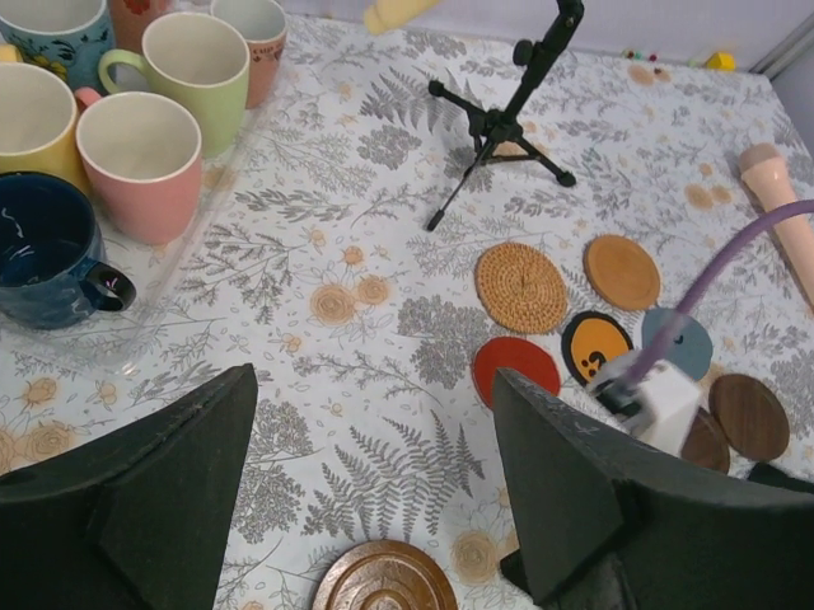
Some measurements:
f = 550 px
Prompt: To reach the ringed mid-brown coaster near (387, 577), does the wooden coaster near (518, 278) need to go left or right, judging by the image?
Response: left

Prompt: Determine if the ringed mid-brown coaster near (387, 577) sits right or left of the orange black-rimmed coaster near (597, 342) in the picture.
Response: left

Prompt: Which vertical direction in the frame gets the wooden coaster near (518, 278) over to the ringed mid-brown coaster near (387, 577)?
Response: down

Prompt: Would going 0.6 m forward take the gripper's fingertips beyond the orange black-rimmed coaster near (597, 342)? Yes or no?
Response: yes

